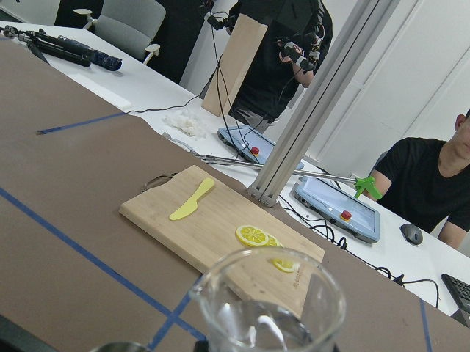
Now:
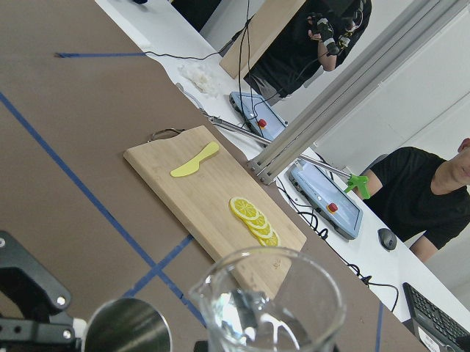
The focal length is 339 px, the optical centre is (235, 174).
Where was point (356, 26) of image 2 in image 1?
[320, 38]
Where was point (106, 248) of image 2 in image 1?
[116, 307]
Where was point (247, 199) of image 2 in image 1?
[254, 225]
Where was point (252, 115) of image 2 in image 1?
[243, 145]
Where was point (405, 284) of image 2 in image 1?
[443, 276]
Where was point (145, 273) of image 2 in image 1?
[162, 324]
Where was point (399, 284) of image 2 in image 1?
[437, 276]
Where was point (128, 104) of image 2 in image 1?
[116, 162]
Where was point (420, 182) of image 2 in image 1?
[427, 169]
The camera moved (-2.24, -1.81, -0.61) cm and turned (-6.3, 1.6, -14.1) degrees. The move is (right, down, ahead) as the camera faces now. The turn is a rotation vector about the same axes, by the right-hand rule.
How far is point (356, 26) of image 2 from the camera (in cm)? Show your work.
In image 1: (320, 38)
Lens distortion: small
Corrected for the turn = (320, 38) rotated by (6.3, -1.6, 14.1) degrees = (350, 20)
Disparity in x = 350 - 356 = -6 px, too small to triangulate
Depth: about 121.9 cm
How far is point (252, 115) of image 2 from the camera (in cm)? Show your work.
In image 1: (243, 145)
Lens distortion: small
Corrected for the turn = (243, 145) rotated by (6.3, -1.6, 14.1) degrees = (245, 109)
Disparity in x = 245 - 252 = -7 px, too small to triangulate
Depth: about 117.7 cm
